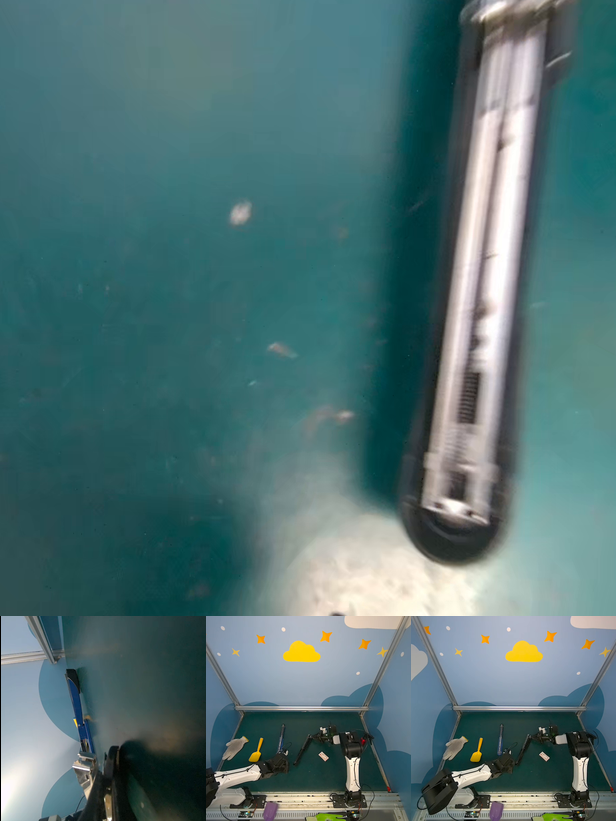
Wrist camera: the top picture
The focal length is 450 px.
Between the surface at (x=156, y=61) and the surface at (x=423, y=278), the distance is 9.7 cm.
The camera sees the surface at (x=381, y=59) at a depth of 15.2 cm.
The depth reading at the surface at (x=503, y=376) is 12.4 cm.
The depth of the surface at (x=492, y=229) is 13.2 cm.
